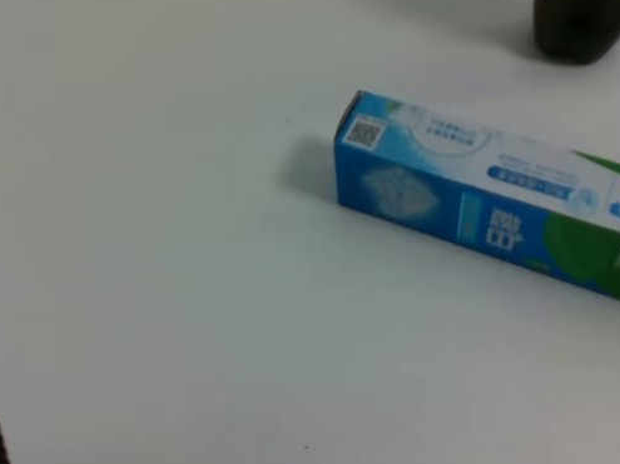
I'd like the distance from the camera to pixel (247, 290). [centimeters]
40.0 centimeters.
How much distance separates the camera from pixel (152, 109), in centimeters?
48.1 centimeters.
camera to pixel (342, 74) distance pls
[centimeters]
49.1 centimeters.
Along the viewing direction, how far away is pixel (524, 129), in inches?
17.8 inches.
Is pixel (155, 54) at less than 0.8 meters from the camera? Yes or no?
Yes.
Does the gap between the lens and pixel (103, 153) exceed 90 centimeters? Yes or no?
No.
